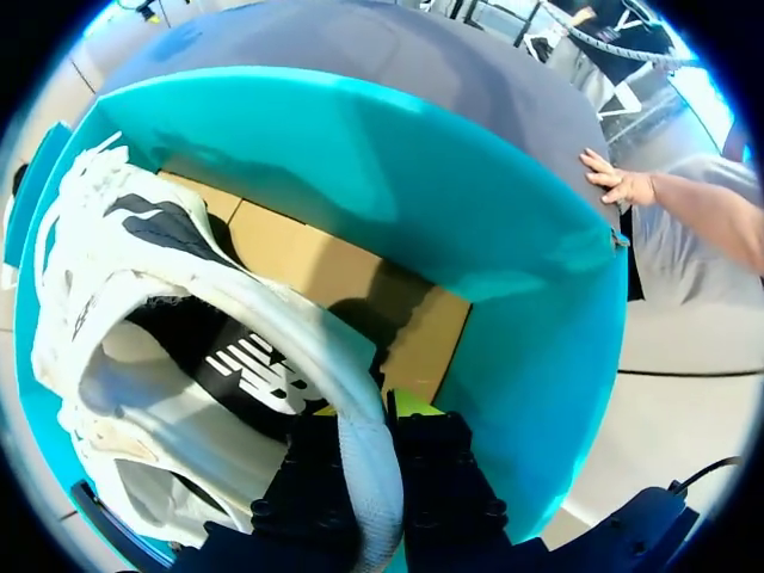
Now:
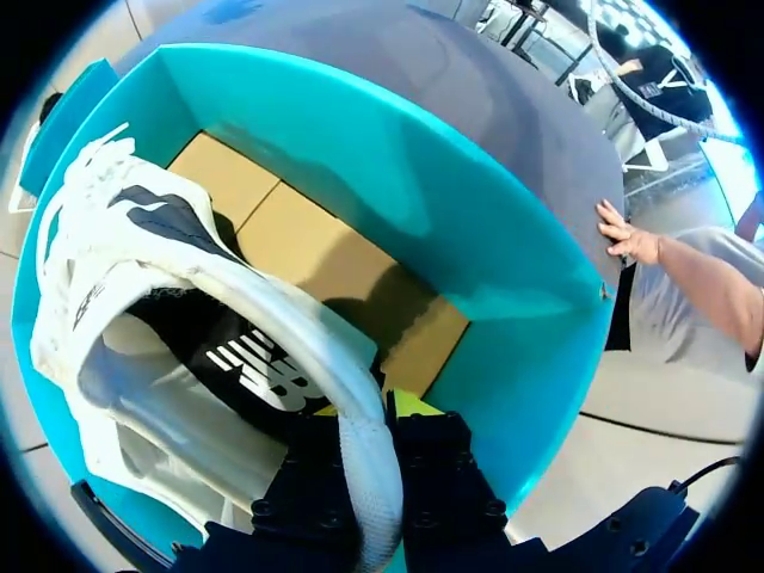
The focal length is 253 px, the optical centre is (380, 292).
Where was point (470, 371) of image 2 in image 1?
[482, 358]
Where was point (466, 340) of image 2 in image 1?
[472, 324]
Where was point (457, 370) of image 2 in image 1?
[469, 358]
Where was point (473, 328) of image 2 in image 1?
[476, 311]
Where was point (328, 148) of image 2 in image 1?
[278, 152]
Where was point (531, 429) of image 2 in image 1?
[558, 416]
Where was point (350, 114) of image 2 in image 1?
[285, 108]
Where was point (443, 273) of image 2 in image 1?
[432, 258]
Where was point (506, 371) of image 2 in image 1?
[520, 353]
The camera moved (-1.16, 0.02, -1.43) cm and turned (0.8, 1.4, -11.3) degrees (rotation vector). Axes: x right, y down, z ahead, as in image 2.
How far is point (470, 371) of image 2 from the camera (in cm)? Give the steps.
Same point in image 1: (482, 358)
Lens distortion: too large to triangulate
Depth ≈ 16.4 cm
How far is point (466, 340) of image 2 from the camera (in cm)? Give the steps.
Same point in image 1: (472, 324)
Lens distortion: small
With the camera's turn undone = (472, 324) rotated by (-0.8, -1.4, 11.3) degrees = (457, 344)
Shift in x = 457 - 466 = -9 px, too small to triangulate
Depth ≈ 19.8 cm
